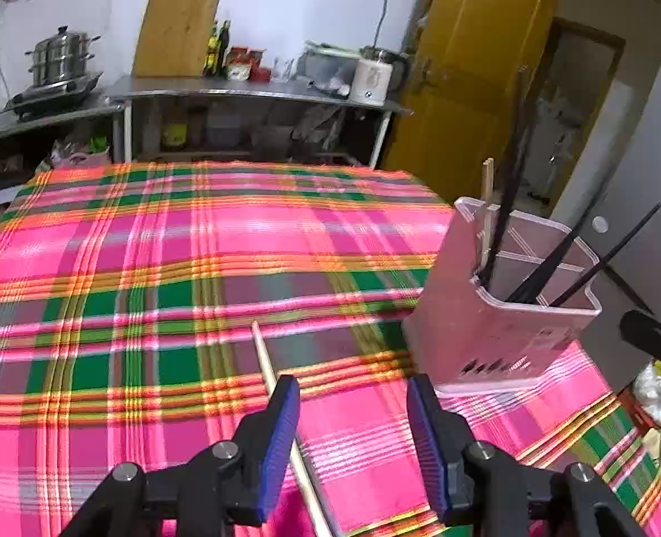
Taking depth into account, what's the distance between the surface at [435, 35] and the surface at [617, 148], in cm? 187 cm
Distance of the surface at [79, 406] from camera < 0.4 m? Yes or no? yes
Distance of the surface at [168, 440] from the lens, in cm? 20 cm
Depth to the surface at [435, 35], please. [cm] 122 cm
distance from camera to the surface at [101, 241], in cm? 33 cm
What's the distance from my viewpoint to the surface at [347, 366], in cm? 28 cm
